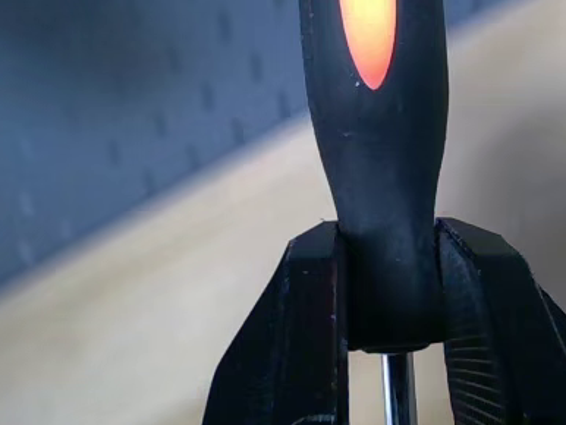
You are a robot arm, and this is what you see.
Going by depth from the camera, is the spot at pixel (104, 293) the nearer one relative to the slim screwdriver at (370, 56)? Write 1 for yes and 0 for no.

0

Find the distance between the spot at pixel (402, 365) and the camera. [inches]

It's 3.6 inches away.

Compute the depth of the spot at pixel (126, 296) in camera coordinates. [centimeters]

That's 26.6 centimeters.

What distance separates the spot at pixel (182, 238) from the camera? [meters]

Maybe 0.268 meters.

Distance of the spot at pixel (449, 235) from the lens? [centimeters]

Around 8.9 centimeters.

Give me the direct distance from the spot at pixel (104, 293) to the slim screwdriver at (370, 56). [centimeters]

Estimated: 21.8 centimeters.

